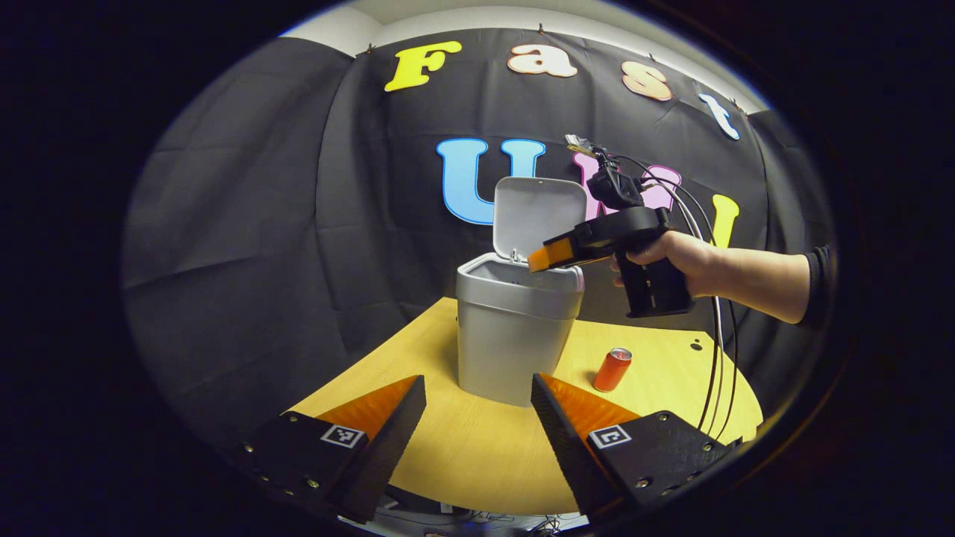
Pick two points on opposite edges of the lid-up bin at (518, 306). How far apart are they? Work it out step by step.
Actual span ≈ 19.2 cm
Edge pixels: (457, 289), (583, 293)
Span in the image = √((583 − 457)² + (293 − 289)²) = 126 px
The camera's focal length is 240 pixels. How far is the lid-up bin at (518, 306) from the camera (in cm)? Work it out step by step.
Distance = focal length × actual span ÷ span in the image = 240 × 19.2 ÷ 126 = 36.6 cm
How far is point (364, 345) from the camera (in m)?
0.970
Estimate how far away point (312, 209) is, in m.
0.634
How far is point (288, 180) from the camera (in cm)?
51.2
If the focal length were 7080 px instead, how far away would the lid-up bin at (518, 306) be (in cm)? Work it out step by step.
Distance = focal length × actual span ÷ span in the image = 7080 × 19.2 ÷ 126 = 1078.9 cm
